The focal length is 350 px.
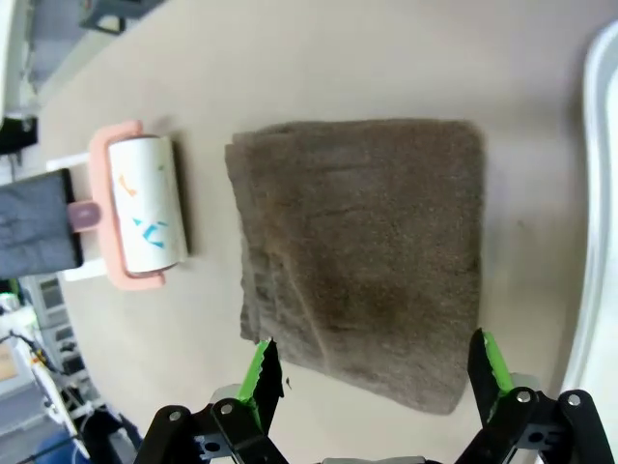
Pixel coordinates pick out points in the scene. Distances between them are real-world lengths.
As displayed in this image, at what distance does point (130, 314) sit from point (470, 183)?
401 mm

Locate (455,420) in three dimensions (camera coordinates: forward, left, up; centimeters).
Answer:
(19.0, -9.7, -11.3)

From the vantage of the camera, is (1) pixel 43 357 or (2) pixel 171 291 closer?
(2) pixel 171 291

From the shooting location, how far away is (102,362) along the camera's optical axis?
0.525 m

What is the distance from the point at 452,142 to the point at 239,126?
5.71 inches

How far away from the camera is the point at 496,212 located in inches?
6.16

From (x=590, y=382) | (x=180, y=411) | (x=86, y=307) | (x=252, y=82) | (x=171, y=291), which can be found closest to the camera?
(x=180, y=411)

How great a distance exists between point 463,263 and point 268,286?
126 millimetres

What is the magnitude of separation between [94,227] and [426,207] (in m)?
0.240

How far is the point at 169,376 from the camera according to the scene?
378 millimetres

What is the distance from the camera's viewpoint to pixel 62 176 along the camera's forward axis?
0.762 ft

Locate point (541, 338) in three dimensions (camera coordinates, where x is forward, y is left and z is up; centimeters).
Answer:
(15.2, -12.6, -5.1)

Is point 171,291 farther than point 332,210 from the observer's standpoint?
Yes

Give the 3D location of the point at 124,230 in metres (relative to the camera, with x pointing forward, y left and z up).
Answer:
(0.250, 0.139, 0.009)

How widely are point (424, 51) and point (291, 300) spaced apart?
169 millimetres

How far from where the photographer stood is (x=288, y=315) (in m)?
0.233

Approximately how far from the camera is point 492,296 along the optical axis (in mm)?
165

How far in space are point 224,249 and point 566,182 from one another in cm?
23.3

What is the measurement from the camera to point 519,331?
159 millimetres

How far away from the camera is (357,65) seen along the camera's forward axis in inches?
7.03

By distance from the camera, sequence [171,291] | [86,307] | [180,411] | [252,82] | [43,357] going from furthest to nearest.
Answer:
[43,357] > [86,307] > [171,291] > [252,82] > [180,411]

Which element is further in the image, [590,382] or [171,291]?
[171,291]

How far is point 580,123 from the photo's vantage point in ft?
0.398
